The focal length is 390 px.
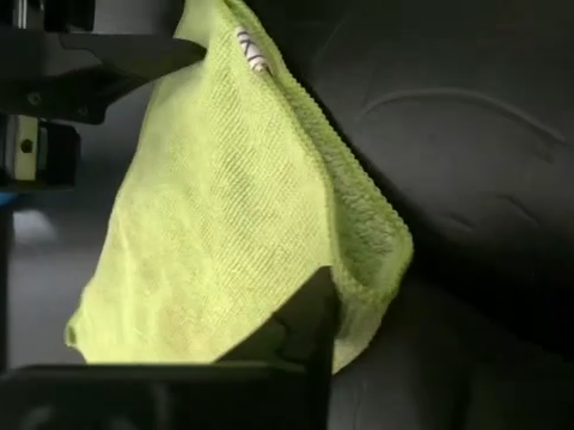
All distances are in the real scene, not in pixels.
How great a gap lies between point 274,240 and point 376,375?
0.188ft

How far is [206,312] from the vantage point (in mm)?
172

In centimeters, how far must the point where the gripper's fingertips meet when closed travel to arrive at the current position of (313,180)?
3.7

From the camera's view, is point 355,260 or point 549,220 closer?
point 549,220

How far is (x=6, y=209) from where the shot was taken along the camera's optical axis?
518 mm

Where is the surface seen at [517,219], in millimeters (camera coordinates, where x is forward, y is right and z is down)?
(83, 52, 1)

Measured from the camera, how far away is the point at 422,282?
10.3 cm

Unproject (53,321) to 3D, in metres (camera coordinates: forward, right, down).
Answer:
(0.397, -0.226, 0.104)

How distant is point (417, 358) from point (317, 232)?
0.06m

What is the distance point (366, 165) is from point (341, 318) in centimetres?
4.5

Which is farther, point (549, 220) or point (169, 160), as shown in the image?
point (169, 160)

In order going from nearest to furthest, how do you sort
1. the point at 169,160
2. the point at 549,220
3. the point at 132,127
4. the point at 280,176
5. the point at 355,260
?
the point at 549,220 < the point at 355,260 < the point at 280,176 < the point at 169,160 < the point at 132,127

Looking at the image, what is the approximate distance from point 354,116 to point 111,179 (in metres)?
0.19

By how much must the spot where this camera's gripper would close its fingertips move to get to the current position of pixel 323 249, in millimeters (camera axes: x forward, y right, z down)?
(16, -10, -9)

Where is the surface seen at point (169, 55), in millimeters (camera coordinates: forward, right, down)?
(161, -47, -64)

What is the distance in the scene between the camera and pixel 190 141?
0.17 metres

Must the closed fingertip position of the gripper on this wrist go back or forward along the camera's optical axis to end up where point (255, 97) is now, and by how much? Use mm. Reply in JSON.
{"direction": "forward", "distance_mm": 35}

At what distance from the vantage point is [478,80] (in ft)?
0.29

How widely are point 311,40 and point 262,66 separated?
0.066ft

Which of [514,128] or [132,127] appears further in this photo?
[132,127]

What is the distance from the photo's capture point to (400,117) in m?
0.10

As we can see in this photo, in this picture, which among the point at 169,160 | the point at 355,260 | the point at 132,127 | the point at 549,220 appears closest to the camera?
the point at 549,220

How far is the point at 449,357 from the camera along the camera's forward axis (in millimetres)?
64

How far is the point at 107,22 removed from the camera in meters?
0.25

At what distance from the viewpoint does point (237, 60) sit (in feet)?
0.49

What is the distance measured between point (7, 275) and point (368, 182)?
0.59 meters

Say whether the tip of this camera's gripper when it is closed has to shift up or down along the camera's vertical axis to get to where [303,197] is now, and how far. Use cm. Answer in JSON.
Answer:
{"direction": "up", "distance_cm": 2.6}
